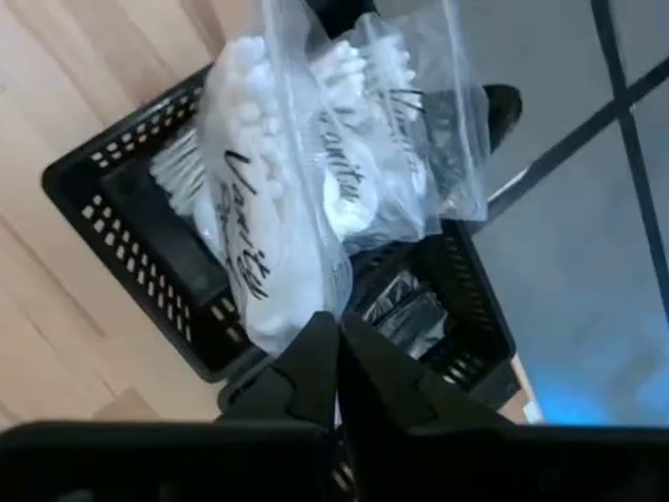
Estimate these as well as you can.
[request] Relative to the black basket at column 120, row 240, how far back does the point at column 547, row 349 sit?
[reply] 1542 millimeters
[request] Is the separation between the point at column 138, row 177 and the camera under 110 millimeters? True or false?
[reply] false
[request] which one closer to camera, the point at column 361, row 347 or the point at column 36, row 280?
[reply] the point at column 361, row 347
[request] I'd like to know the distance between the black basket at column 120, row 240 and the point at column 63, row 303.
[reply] 57 millimeters
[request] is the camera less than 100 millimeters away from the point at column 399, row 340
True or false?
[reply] false
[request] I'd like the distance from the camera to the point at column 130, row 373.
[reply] 231 millimeters
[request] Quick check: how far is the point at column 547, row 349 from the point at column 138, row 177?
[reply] 1788 millimeters
